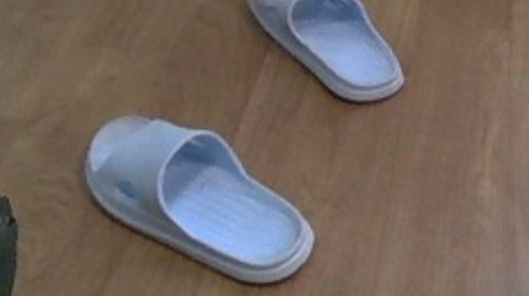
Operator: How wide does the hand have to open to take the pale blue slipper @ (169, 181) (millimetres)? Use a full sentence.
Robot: The breadth of the pale blue slipper @ (169, 181) is about 104 mm.
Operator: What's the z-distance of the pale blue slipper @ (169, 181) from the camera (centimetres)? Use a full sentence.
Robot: The pale blue slipper @ (169, 181) has a depth from the camera of 80.4 cm.
